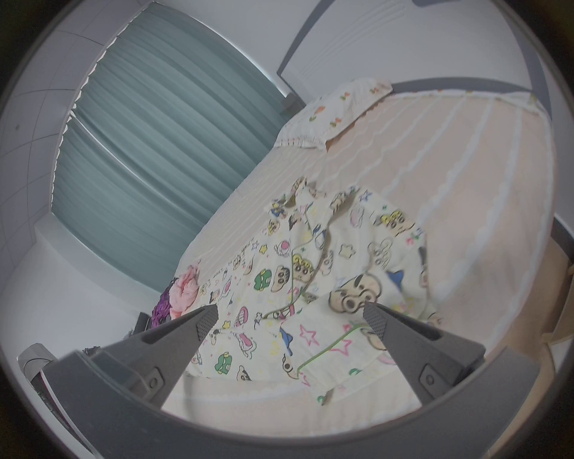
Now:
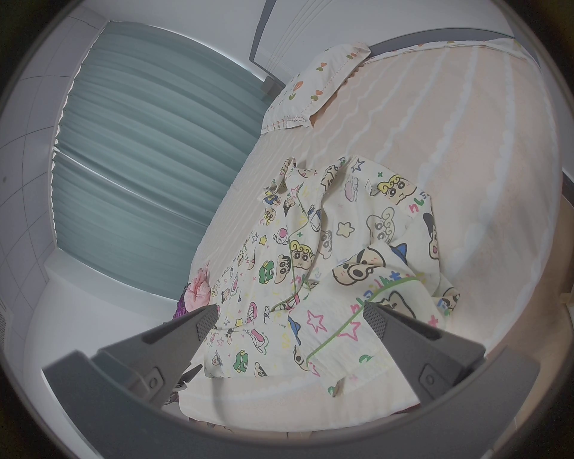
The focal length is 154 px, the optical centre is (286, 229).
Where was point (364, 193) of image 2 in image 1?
[368, 222]
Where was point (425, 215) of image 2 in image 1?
[420, 249]
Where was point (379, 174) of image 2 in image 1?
[384, 207]
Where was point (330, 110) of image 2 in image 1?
[346, 138]
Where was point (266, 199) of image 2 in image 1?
[273, 211]
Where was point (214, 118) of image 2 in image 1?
[231, 121]
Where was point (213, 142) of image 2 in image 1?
[225, 144]
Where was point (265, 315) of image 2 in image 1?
[256, 321]
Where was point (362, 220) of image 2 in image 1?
[364, 245]
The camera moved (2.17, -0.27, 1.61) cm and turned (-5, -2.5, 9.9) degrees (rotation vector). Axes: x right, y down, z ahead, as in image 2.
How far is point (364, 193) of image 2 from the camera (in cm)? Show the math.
Match in image 1: (368, 222)
Lens distortion: too large to triangulate
Estimated depth ≈ 18.6 cm
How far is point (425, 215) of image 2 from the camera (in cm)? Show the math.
Match in image 1: (420, 249)
Lens distortion: too large to triangulate
Estimated depth ≈ 11.3 cm
